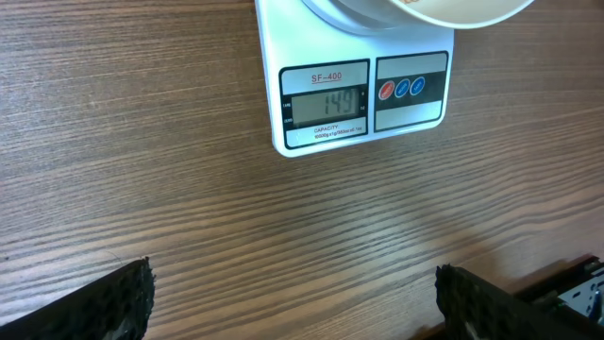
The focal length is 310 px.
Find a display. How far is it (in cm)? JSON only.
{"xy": [334, 104], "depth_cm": 21.6}
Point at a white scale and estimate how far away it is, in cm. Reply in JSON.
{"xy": [357, 70], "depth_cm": 21.3}
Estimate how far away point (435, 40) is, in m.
0.23
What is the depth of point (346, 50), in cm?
20.5
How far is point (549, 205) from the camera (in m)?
0.38
